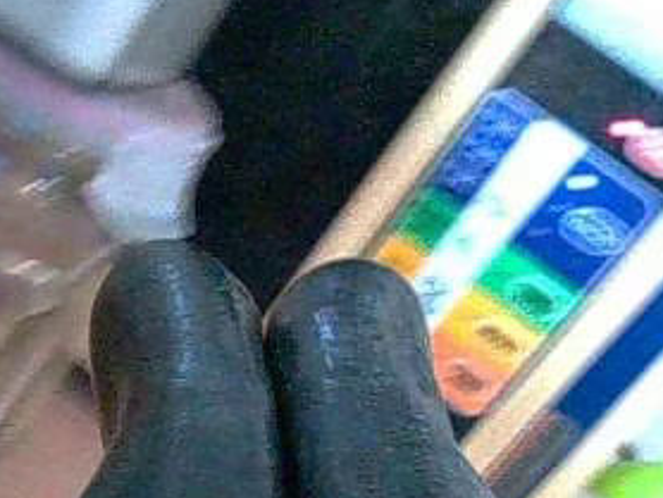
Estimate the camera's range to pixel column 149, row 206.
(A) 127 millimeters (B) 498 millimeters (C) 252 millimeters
C
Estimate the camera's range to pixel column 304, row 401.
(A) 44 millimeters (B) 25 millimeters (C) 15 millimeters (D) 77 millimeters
D
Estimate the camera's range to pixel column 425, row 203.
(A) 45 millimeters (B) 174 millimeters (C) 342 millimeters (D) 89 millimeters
C
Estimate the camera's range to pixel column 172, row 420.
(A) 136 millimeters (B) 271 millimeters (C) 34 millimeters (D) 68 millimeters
D
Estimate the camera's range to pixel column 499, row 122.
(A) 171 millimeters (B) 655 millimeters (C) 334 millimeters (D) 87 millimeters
C
